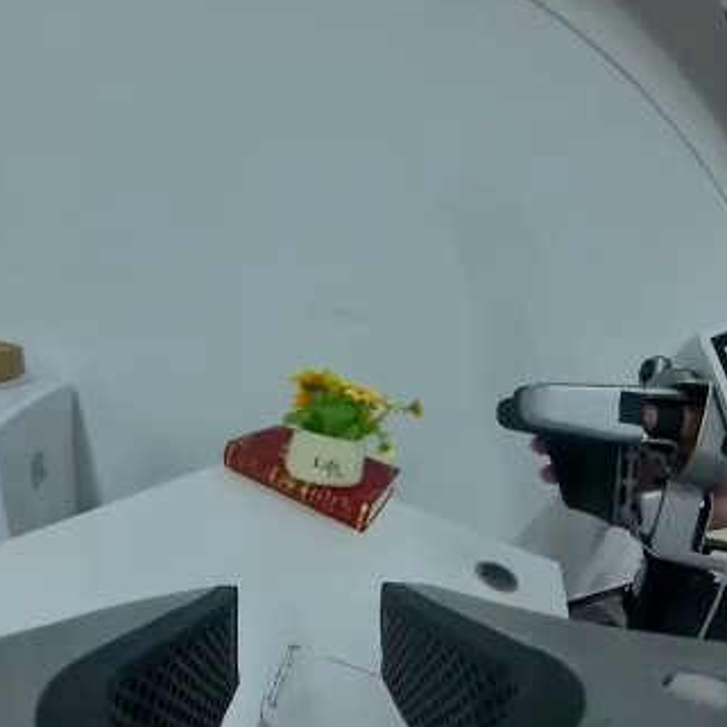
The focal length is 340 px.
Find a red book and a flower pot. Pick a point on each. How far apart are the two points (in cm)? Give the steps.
Red book: pixel (257, 456), depth ≈ 58.0 cm
Flower pot: pixel (318, 460), depth ≈ 50.9 cm
Offset in the image plane ≈ 10.4 cm
Depth offset = 58.0 − 50.9 = 7.1 cm
Distance = √(offset in the image plane² + depth offset²) = √(10.4² + 7.1²) = 12.6 cm
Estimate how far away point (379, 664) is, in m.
0.29
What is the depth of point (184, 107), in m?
0.53
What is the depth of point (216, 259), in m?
0.64
